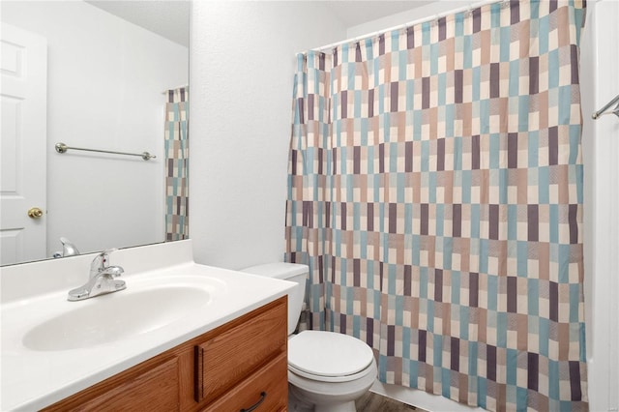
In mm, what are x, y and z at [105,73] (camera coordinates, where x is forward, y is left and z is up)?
(1071, 704, 456)

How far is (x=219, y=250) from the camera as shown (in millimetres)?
1492

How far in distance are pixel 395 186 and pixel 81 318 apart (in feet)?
4.57

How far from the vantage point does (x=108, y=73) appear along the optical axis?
108 cm

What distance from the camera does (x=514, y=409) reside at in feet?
4.65

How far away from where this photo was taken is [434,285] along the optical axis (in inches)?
61.1

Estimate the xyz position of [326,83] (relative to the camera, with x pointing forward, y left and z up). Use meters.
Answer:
(1.90, -0.10, 0.75)

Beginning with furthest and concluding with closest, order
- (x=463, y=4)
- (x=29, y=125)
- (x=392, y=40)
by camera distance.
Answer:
1. (x=463, y=4)
2. (x=392, y=40)
3. (x=29, y=125)

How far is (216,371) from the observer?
759 millimetres

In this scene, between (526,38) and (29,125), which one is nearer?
(29,125)

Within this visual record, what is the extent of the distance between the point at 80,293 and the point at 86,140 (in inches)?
19.4

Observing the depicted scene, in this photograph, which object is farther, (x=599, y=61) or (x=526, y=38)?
(x=526, y=38)

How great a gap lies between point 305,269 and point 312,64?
3.96ft

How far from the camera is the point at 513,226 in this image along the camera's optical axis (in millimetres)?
1396

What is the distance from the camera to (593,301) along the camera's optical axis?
1.14 meters

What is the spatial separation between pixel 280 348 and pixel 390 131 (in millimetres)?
1195

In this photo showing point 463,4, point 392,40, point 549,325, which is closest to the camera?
point 549,325

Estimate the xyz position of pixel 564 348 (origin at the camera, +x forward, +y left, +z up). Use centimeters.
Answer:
(131, -107, -60)

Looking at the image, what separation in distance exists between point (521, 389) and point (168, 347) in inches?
61.0

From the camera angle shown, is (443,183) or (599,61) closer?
(599,61)

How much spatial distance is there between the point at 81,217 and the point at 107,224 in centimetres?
8

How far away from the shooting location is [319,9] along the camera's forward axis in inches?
84.7

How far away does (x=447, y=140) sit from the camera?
1.50m
